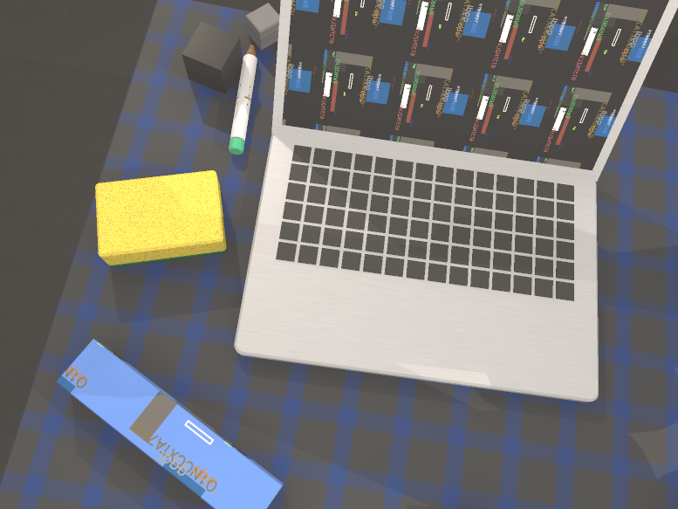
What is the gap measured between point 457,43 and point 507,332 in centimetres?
24.6

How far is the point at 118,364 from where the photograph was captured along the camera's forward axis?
1.511 feet

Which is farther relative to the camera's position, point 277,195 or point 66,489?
point 277,195

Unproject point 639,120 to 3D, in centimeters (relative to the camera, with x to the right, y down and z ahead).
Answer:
(30.1, -13.5, 60.3)

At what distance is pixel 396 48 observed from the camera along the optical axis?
0.499m

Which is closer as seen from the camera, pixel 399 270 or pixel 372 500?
pixel 372 500

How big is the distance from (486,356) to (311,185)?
213mm

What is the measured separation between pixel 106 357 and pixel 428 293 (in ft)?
0.875

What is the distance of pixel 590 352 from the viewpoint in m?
0.514

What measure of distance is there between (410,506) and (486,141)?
0.321 m

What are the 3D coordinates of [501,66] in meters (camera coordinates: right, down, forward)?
(0.136, -0.157, 0.504)

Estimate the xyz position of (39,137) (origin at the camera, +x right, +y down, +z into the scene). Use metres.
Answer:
(-0.757, -0.296, 1.512)

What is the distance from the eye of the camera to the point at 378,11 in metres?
0.482

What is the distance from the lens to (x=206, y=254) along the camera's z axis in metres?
0.523

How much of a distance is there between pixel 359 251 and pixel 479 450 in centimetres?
19.3

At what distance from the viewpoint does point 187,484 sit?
1.439 feet

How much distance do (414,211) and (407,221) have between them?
0.039 ft

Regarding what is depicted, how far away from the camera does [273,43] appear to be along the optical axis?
1.957ft

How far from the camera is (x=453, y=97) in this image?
0.523 m

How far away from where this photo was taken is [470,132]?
0.542 meters
